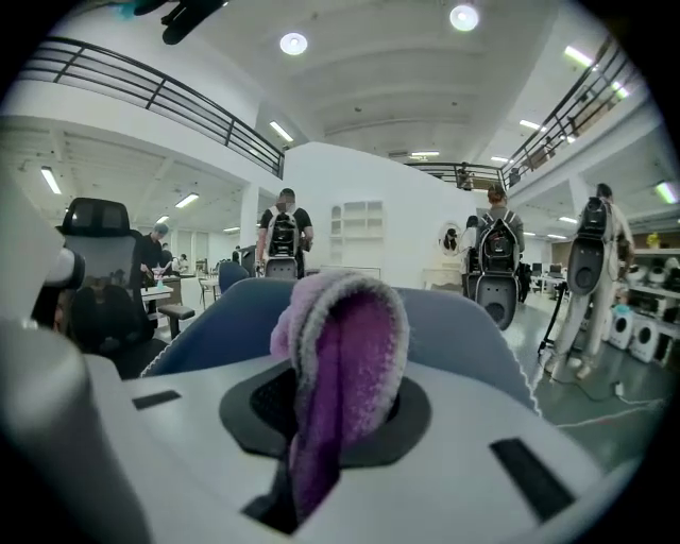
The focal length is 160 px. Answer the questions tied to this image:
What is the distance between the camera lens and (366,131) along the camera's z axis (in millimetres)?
4853

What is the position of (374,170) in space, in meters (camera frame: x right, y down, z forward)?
(0.741, -1.767, 2.536)

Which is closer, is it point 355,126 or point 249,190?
point 249,190

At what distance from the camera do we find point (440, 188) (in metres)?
2.228

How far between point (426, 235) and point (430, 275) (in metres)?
0.737

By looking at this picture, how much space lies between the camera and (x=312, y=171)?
9.648 feet

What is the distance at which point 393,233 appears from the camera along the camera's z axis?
8.152 feet

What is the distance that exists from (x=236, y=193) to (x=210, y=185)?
693mm

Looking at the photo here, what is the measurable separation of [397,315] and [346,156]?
3405mm

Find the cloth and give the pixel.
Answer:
(344, 350)

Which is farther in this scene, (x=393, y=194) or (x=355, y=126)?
(x=355, y=126)

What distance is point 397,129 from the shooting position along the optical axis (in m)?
4.485

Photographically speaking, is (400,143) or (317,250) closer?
(317,250)

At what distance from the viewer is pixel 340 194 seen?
108.16 inches

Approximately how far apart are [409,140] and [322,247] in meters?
6.001

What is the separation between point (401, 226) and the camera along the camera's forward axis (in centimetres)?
244.7

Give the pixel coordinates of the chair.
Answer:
(472, 329)

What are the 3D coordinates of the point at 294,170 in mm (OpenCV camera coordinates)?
(-823, -2157, 3108)

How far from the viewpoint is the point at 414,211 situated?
93.45 inches
